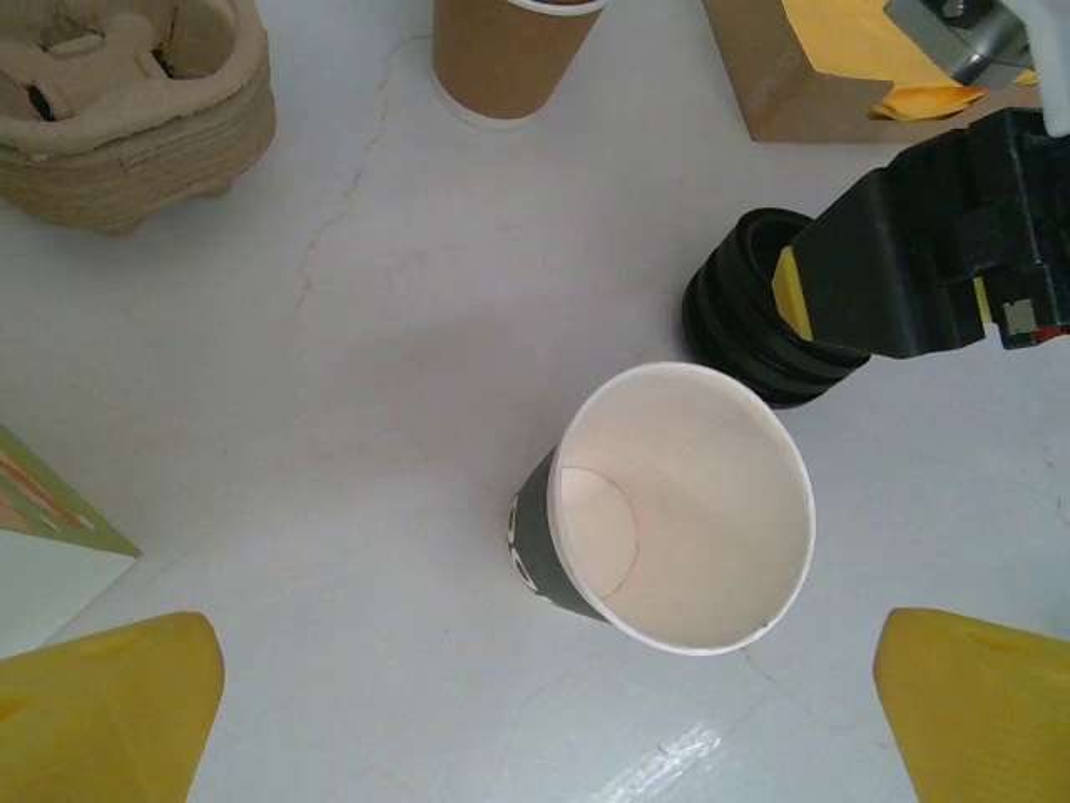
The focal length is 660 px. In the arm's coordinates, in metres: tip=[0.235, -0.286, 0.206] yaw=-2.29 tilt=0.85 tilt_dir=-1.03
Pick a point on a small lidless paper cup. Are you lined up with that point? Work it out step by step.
Small lidless paper cup: at (662, 526)
Where the gripper would land if lowered vertically: (397, 641)
Gap right in the picture ≈ 0.106 m
Gap up in the picture ≈ 0.045 m
Picture right, in the arm's axes = (cos(yaw), sin(yaw)) = (cos(-2.29), sin(-2.29)) = (-0.659, -0.752)
Picture up, in the arm's axes = (-sin(yaw), cos(yaw)) = (0.752, -0.659)
Move = gap right * picture right + gap up * picture up = 0.106 * (-0.659, -0.752) + 0.045 * (0.752, -0.659) = (-0.036, -0.109) m
Target = tip + move = (0.235, -0.286) + (-0.036, -0.109) = (0.199, -0.395) m
Distance to move = sqrt((-0.036)^2 + (-0.109)^2) = 0.115 m
Lined up (within 0.02 m)? 0.115 >= 0.02, so no
